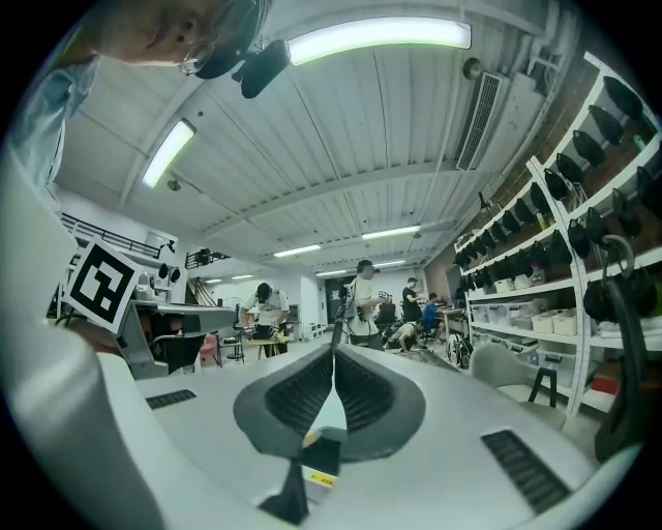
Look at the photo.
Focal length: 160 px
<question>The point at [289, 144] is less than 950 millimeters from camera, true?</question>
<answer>nope</answer>
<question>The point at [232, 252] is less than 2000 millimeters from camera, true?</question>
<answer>nope</answer>
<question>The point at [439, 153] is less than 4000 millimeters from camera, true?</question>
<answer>yep</answer>
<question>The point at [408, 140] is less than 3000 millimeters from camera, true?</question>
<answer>yep</answer>
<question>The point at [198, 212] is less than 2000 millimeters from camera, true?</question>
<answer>nope</answer>
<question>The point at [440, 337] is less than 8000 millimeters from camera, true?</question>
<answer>yep</answer>
